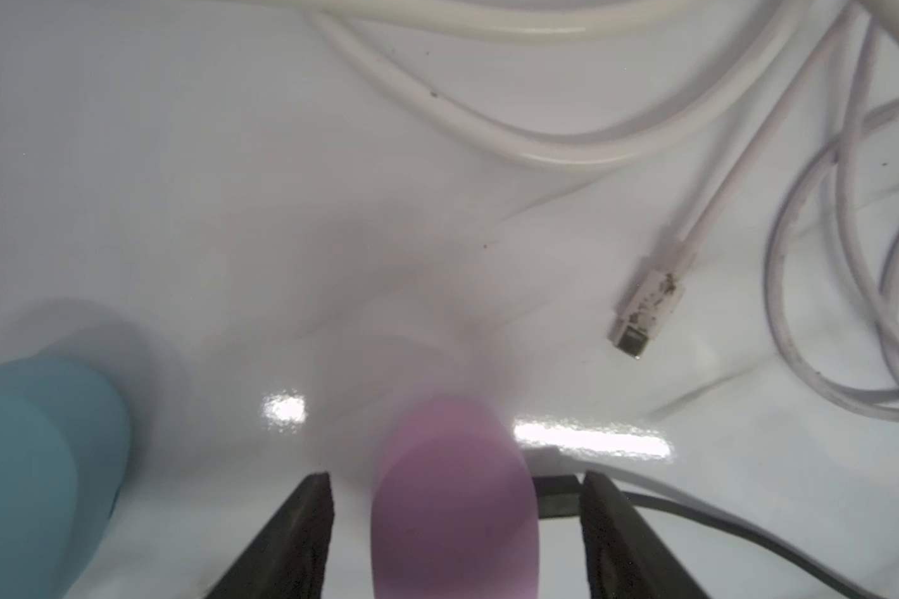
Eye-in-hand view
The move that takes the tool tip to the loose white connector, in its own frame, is 0.05 m to the right, 0.02 m up and 0.04 m forward.
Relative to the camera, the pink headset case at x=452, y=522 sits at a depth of 0.09 m.
